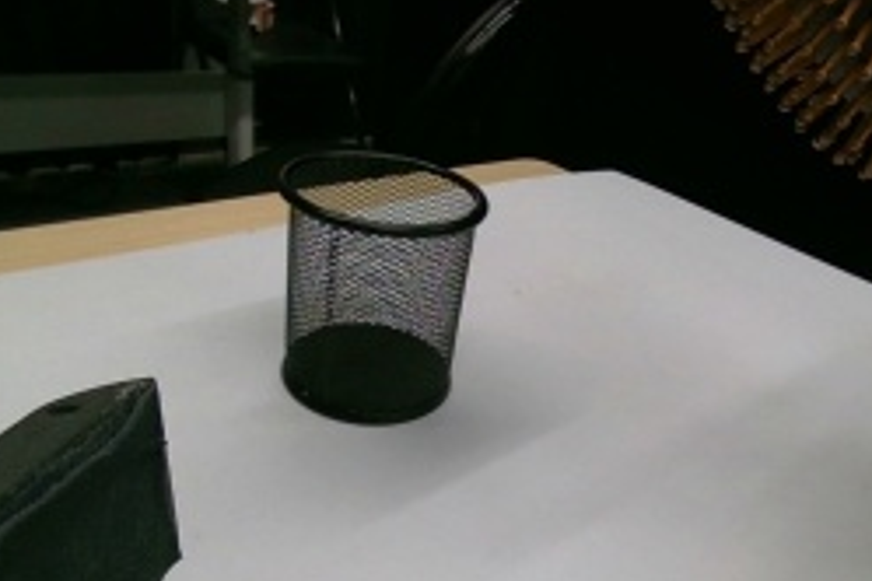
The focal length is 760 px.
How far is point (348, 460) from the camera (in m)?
0.329
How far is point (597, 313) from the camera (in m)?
0.484
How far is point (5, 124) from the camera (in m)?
1.503
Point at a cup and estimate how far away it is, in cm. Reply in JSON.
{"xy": [397, 306], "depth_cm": 32.0}
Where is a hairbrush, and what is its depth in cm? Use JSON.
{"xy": [863, 54], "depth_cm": 19.5}
